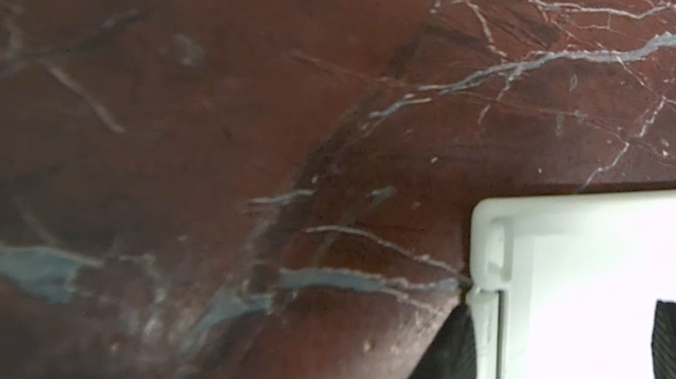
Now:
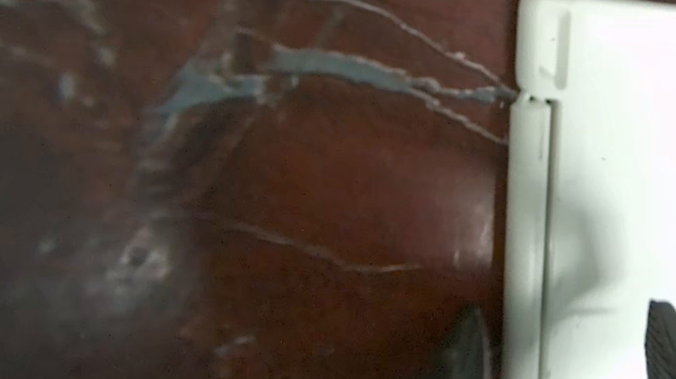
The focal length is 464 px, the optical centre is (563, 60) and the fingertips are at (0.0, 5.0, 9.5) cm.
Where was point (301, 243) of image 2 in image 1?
out of view
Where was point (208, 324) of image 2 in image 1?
out of view
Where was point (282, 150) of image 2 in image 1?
[285, 347]
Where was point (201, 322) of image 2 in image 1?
out of view
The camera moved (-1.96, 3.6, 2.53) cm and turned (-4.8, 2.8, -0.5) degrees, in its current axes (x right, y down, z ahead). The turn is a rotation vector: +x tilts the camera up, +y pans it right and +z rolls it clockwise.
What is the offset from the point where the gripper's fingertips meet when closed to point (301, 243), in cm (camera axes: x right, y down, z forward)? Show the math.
In image 1: out of view, so can't triangulate
Depth by eye ≈ 8.1 cm
Right of the camera ≈ -4.6 cm
Down from the camera ≈ 3.0 cm
From the fingertips = (right, down, depth) - fingertips = (-4.6, 3.0, 8.1) - (0.0, 5.0, 9.5) = (-4.6, -2.0, -1.4) cm
Is that point where the fingertips would close? no
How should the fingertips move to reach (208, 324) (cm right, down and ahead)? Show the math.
In image 1: out of view, so can't triangulate
Depth by eye ≈ 7.6 cm
Right of the camera ≈ -5.9 cm
Down from the camera ≈ 4.1 cm
From the fingertips = (right, down, depth) - fingertips = (-5.9, 4.1, 7.6) - (0.0, 5.0, 9.5) = (-5.9, -0.9, -1.9) cm
Is that point where the fingertips would close? no
